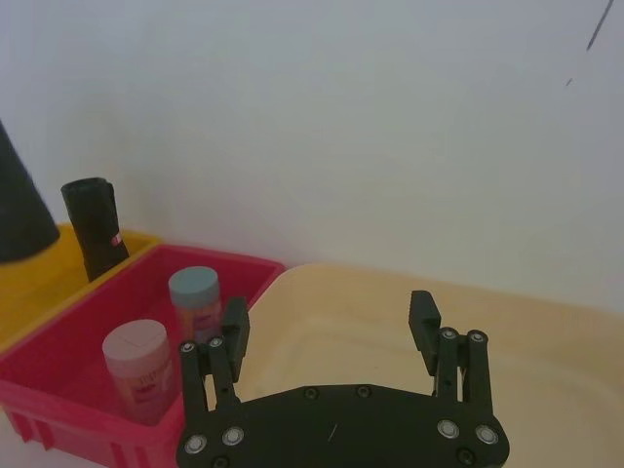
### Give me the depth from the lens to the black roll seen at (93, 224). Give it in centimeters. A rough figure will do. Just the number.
42

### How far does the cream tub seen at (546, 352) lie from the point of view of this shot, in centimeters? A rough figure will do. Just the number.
39

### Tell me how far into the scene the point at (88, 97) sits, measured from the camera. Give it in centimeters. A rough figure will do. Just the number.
46

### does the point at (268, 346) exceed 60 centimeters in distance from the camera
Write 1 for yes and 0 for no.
0

